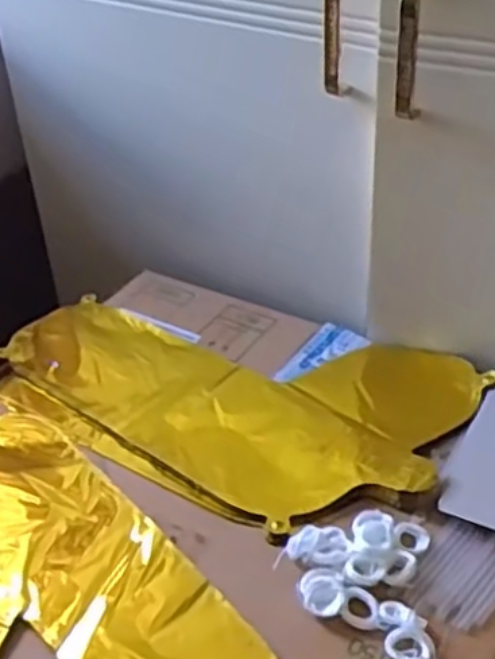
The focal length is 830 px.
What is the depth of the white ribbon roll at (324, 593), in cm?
53.3
